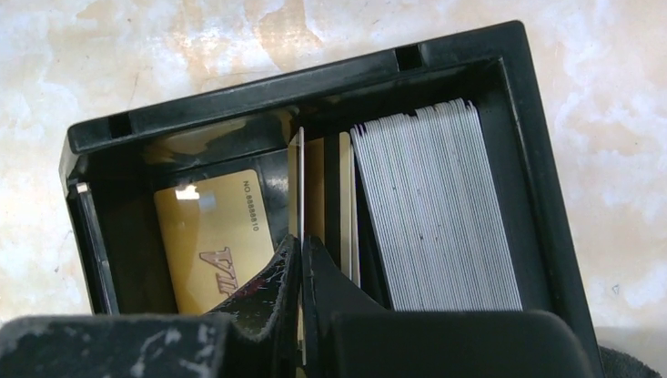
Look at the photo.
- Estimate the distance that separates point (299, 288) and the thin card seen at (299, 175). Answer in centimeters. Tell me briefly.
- Straight line: 6.3 centimeters.
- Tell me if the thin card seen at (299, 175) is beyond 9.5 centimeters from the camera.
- yep
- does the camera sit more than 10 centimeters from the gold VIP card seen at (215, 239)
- yep
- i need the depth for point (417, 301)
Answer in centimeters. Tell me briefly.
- Depth: 13.7 centimeters.
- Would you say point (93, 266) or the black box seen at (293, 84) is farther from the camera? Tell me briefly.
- The more distant is point (93, 266).
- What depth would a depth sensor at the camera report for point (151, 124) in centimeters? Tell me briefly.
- Point (151, 124) sits about 11.8 centimeters away.
